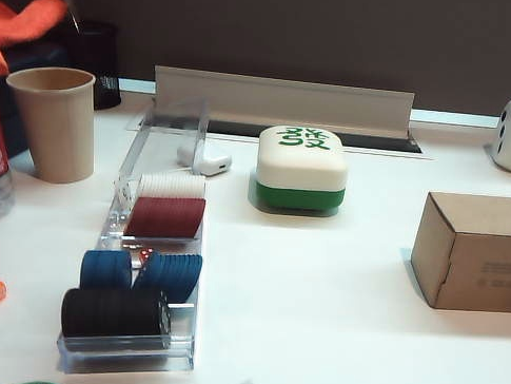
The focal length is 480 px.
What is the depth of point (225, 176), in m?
0.517
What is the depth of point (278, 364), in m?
0.298
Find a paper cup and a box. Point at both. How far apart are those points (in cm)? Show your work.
Paper cup: at (53, 96), depth ~ 41.7 cm
Box: at (489, 253), depth ~ 33.8 cm
Offset in the image plane ~ 37.1 cm
Depth offset = 41.7 - 33.8 = 7.9 cm
Distance = sqrt(offset in the image plane**2 + depth offset**2) = sqrt(37.1**2 + 7.9**2) = 37.9 cm
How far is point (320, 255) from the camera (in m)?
0.406
